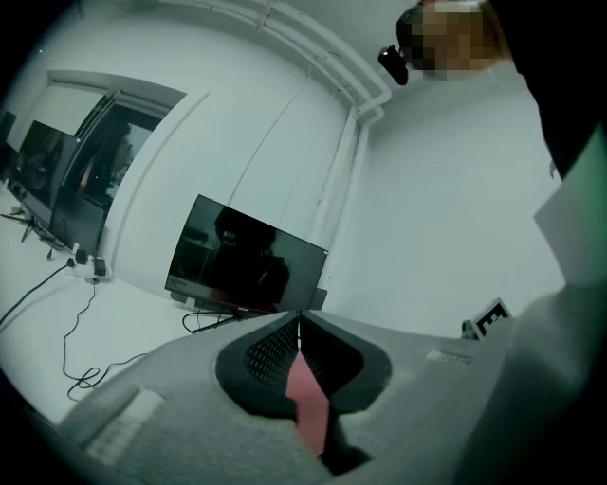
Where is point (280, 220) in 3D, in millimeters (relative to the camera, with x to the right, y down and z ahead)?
(-126, -121, 851)

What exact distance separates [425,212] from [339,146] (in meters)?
0.83

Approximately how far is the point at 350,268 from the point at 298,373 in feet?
2.86

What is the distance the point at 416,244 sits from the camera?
30.51 inches

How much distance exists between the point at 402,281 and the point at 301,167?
3.276ft

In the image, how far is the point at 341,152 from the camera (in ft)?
3.33

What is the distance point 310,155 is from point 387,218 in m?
0.75

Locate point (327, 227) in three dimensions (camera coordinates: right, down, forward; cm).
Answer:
(19.0, -9.0, 102.0)

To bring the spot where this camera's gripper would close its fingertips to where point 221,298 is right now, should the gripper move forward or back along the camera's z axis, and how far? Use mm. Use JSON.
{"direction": "forward", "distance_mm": 378}

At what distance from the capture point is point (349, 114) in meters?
1.10

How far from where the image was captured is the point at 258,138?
0.75m

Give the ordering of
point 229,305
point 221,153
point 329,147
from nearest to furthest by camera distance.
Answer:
point 229,305
point 221,153
point 329,147

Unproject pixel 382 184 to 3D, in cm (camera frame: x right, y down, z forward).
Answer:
(73.6, -50.9, 114.8)

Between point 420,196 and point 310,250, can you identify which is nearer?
point 310,250

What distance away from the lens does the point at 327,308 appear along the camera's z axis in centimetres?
102.8

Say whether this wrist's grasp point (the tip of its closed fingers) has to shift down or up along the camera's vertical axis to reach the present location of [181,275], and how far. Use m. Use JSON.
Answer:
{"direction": "down", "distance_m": 0.072}

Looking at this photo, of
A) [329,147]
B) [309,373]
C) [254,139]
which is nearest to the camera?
[309,373]

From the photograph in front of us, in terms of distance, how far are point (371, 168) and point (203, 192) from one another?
149.5cm

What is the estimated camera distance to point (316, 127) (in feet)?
3.18

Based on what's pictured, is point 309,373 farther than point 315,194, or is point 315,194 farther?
point 315,194

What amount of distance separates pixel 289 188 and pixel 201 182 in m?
0.51

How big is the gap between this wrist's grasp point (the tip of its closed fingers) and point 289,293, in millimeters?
551

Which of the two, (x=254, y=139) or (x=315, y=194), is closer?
(x=254, y=139)

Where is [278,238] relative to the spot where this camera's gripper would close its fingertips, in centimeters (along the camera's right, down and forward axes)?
(-10.4, -6.2, 48.7)

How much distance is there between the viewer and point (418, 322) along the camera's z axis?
0.60 metres

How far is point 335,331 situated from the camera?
0.07m

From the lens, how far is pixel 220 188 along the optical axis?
670 millimetres
